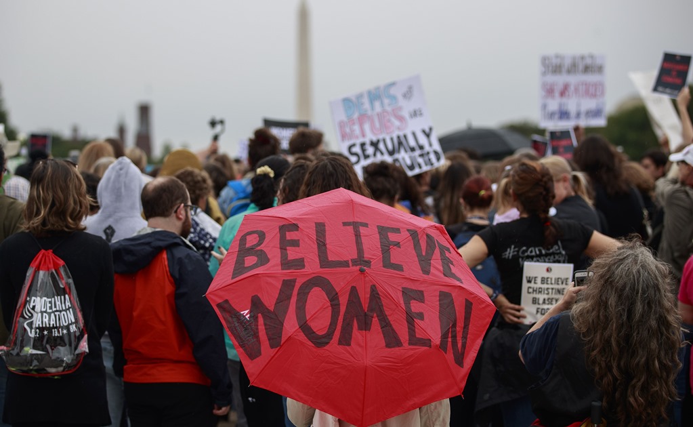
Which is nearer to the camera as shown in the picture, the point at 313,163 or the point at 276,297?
the point at 276,297

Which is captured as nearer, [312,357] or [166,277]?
[312,357]

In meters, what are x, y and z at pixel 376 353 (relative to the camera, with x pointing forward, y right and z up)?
(2.67, 0.11, -0.51)

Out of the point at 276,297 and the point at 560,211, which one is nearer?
the point at 276,297

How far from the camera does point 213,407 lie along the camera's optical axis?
4219mm

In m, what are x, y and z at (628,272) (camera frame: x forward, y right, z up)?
(2.85, 1.09, -0.23)

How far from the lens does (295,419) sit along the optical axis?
316 centimetres

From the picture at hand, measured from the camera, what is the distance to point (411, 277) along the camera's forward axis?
112 inches

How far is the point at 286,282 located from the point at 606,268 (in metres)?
1.27

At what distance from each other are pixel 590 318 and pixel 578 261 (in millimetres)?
1726

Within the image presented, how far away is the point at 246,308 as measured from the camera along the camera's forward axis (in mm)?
2789

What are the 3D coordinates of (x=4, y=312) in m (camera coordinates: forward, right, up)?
(3.99, -1.86, -0.54)

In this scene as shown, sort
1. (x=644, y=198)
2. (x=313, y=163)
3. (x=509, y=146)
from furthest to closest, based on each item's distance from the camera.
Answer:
(x=509, y=146)
(x=644, y=198)
(x=313, y=163)

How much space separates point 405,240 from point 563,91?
844cm

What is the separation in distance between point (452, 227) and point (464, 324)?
8.14ft

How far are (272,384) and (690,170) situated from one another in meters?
4.02

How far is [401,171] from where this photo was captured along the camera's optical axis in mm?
6113

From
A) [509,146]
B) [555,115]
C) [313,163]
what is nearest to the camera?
[313,163]

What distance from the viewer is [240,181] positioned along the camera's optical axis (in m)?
6.45

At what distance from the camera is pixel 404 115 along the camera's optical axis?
7766 mm

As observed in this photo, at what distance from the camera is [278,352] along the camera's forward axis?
2.70 metres

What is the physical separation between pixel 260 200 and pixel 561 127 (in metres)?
6.89

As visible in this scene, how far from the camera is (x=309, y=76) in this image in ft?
128
